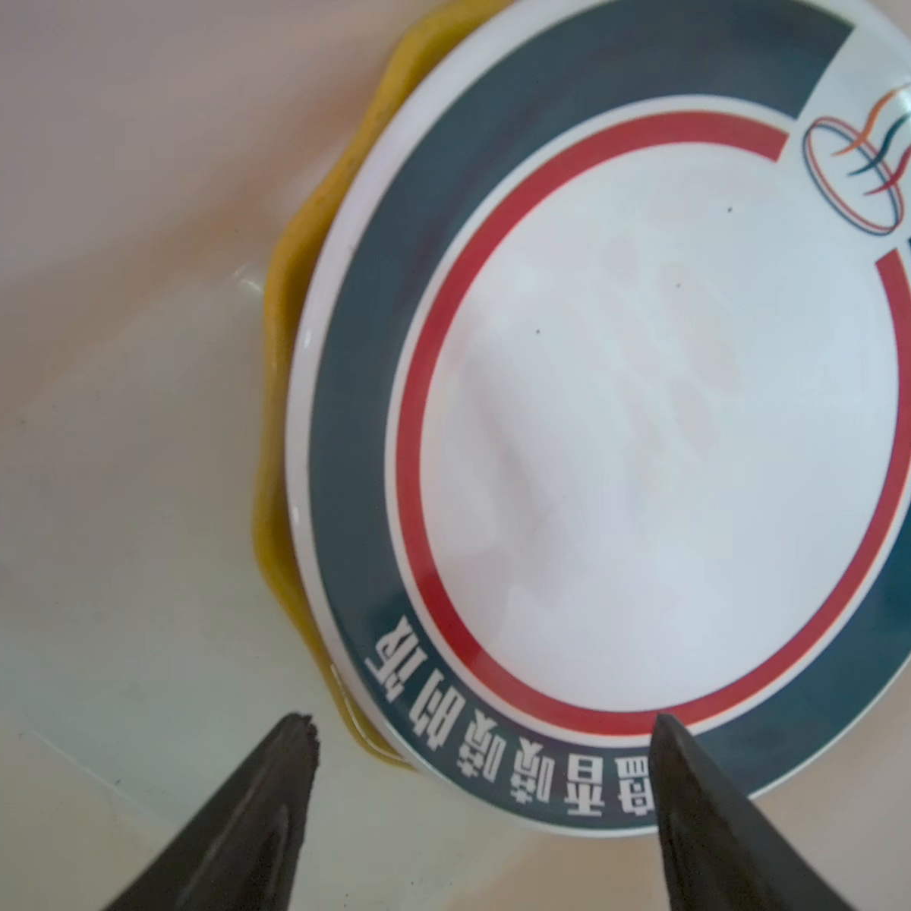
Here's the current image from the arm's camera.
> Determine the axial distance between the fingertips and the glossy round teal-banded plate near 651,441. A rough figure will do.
Looks like 52 millimeters.
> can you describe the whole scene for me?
a shiny round plate with a teal band, a red ring and some white chinese characters lies on a pale, smooth surface. a yellow item with a scalloped edge peeks out from under it. two dark gripper fingertips reach in from the bottom.
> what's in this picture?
a round white plate with a dark teal band and a red ring sits on top of something yellow with a wavy edge, with two dark gripper fingers at the bottom of the view.
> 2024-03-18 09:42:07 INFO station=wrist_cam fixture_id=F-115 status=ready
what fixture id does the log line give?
the fixture id is F-115.
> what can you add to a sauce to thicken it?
a cornstarch slurry
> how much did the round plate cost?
can't tell from the photo
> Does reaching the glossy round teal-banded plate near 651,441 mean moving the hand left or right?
Right, as far as I can tell.
